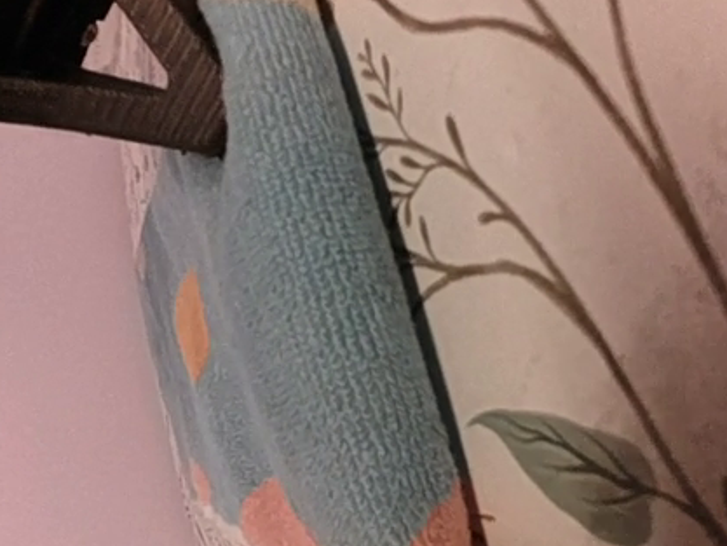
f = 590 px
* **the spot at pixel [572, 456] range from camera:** 6.4 centimeters
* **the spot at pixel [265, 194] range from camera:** 9.0 centimeters
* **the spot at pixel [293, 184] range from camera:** 8.9 centimeters
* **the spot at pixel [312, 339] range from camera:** 8.4 centimeters
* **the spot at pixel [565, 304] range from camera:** 6.3 centimeters
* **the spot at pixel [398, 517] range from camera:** 7.7 centimeters
